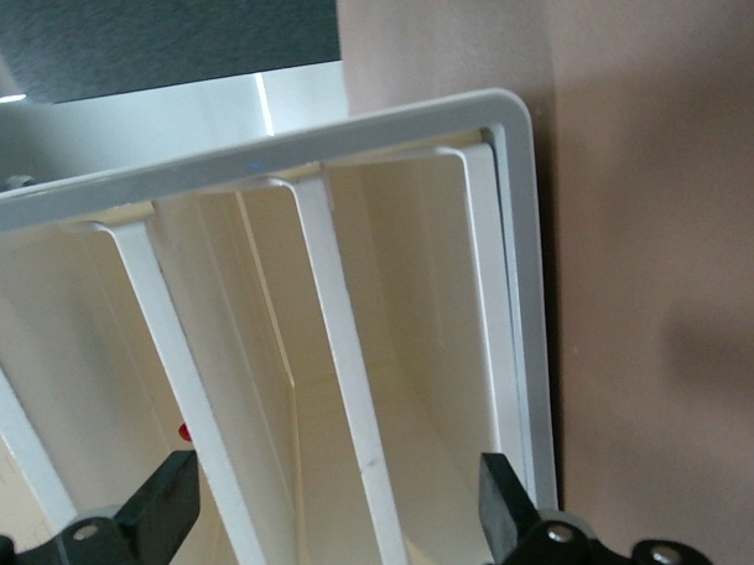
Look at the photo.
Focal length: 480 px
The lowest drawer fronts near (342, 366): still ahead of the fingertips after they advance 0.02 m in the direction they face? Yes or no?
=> Yes
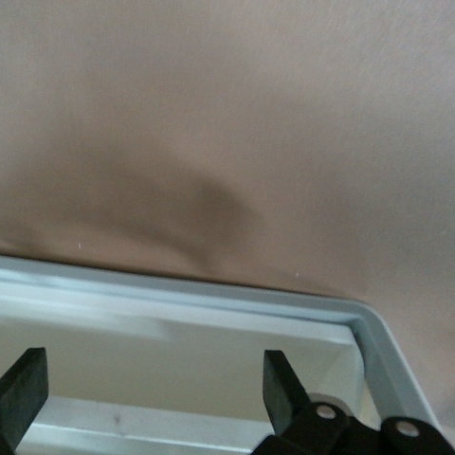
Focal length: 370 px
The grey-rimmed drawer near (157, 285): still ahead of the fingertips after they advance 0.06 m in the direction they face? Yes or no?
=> No
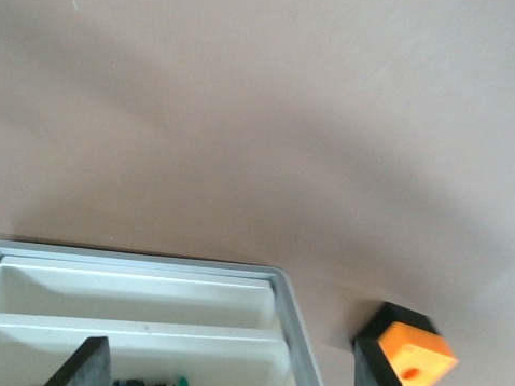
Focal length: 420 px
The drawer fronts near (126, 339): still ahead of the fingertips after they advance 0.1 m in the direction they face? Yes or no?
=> Yes
